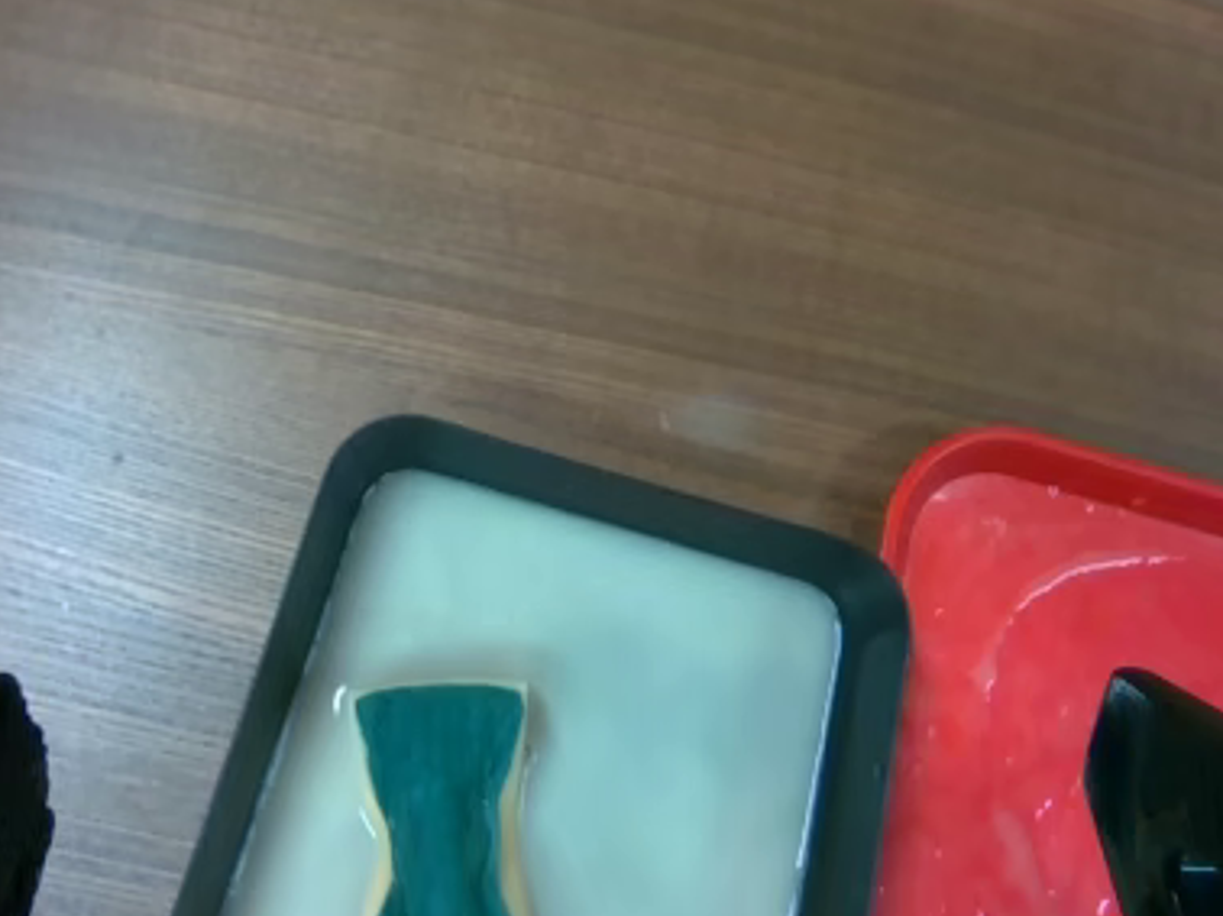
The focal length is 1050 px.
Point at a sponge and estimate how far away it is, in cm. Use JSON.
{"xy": [441, 729], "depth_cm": 30.6}
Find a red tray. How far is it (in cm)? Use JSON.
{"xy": [1088, 564], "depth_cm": 37.6}
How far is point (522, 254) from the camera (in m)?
0.399
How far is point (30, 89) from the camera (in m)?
0.402
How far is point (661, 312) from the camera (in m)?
0.397
